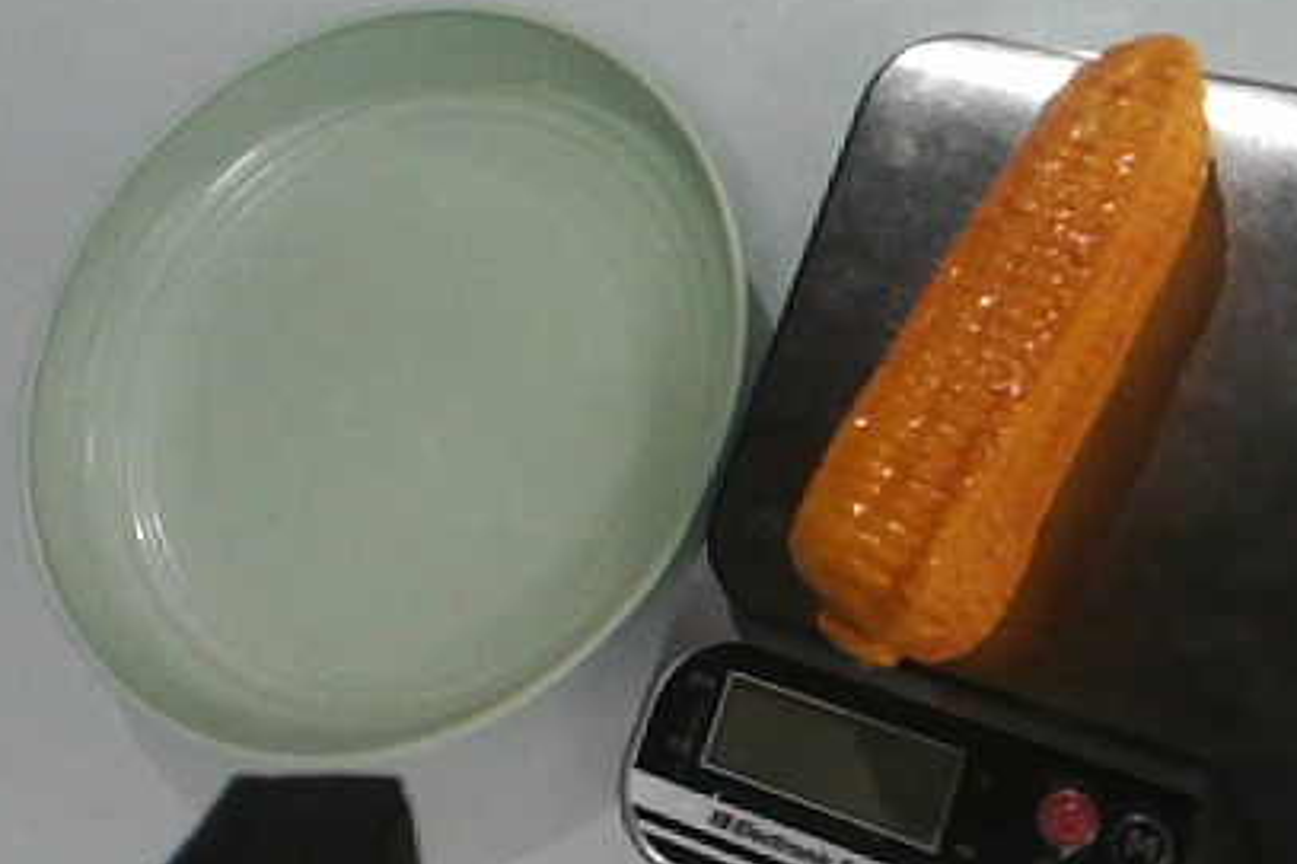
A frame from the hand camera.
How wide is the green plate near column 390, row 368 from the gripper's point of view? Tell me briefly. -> Measured across, the green plate near column 390, row 368 comes to 19.6 cm.
